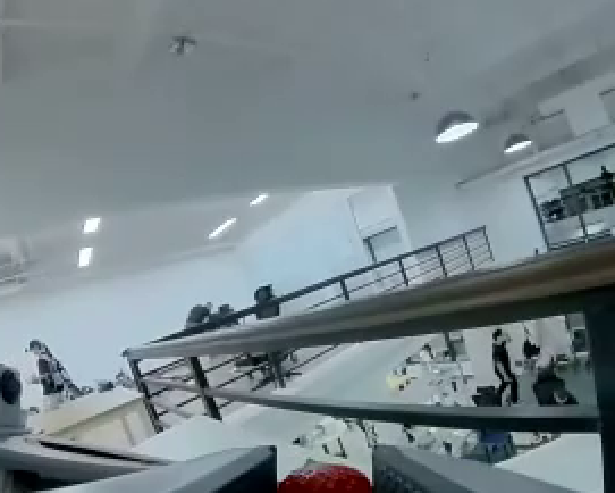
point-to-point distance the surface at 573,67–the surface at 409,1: 11 feet
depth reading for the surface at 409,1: 10 feet
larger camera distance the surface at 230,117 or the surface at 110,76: The surface at 230,117
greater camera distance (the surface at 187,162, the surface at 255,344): The surface at 187,162
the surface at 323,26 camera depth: 11 feet
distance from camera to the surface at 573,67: 14 feet
